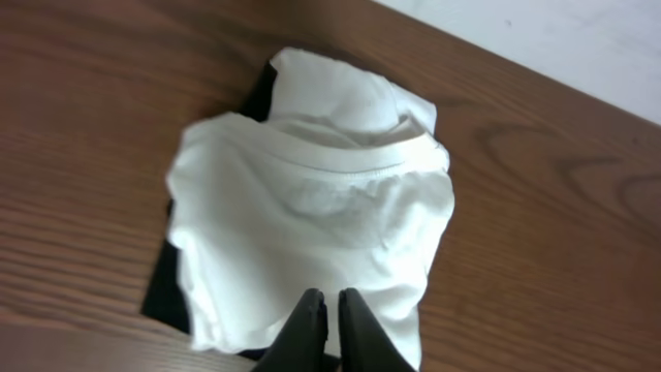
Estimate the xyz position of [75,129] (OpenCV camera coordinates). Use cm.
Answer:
(-20.2, -4.5, 26.1)

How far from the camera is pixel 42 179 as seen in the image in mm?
251

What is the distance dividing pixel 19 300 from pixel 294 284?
0.202 meters

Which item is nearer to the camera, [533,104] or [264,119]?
[264,119]

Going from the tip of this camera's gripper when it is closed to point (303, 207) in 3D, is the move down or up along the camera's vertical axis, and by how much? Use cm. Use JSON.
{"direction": "up", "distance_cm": 2.0}

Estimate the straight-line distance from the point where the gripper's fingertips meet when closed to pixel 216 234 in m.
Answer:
0.128

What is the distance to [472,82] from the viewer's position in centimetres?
36.8

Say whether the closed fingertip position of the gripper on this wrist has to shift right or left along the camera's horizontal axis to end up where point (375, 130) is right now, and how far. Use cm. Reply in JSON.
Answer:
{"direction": "right", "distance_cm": 3.4}

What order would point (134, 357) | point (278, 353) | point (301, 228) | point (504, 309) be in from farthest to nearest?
1. point (504, 309)
2. point (134, 357)
3. point (301, 228)
4. point (278, 353)

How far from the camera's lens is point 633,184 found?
1.362 ft

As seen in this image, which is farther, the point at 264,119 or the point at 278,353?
the point at 264,119

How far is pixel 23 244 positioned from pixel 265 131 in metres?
0.199

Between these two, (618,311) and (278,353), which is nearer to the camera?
(278,353)

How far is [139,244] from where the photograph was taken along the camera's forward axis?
263mm

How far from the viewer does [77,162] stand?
25.8 cm

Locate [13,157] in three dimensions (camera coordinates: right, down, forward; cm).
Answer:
(-23.8, -2.2, 24.8)

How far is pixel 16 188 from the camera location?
24.6 cm

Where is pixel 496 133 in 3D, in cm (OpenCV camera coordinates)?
(18.0, -5.8, 36.8)

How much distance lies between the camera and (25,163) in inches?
9.81

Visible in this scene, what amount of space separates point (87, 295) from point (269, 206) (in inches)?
6.34

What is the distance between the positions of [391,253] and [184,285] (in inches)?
5.48

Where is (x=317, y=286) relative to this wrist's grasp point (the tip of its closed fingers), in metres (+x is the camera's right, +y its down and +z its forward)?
(-0.009, 0.033, 0.128)

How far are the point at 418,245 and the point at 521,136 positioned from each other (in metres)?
0.223

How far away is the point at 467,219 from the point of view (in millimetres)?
346

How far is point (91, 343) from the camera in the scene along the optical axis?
0.247m

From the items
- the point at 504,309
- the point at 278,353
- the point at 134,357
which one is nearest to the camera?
the point at 278,353

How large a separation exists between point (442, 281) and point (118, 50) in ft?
1.174
